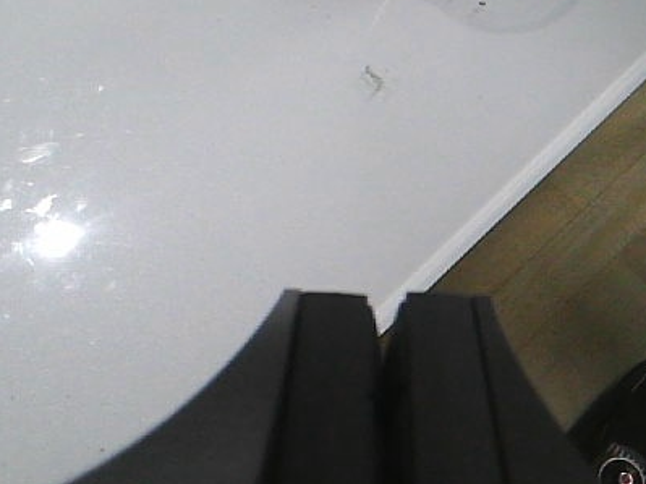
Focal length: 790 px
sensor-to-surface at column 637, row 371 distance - 1084 millimetres.
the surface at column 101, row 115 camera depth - 435 millimetres.
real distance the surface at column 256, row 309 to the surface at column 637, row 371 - 848 millimetres.
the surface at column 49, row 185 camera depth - 425 millimetres.
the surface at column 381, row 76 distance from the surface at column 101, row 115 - 152 millimetres.
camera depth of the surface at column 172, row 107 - 431 millimetres.
